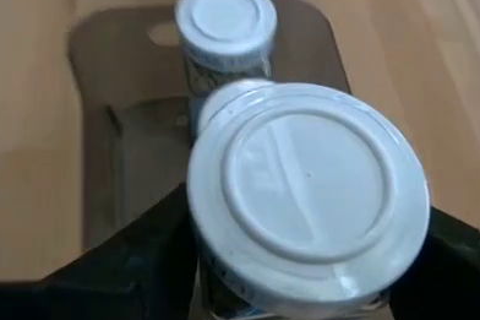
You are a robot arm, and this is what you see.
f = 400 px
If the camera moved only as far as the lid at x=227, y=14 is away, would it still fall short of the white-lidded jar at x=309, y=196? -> no
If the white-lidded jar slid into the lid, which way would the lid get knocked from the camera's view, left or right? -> left
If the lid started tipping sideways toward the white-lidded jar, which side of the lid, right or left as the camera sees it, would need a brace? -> right
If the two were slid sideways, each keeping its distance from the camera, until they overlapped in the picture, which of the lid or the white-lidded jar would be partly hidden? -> the lid
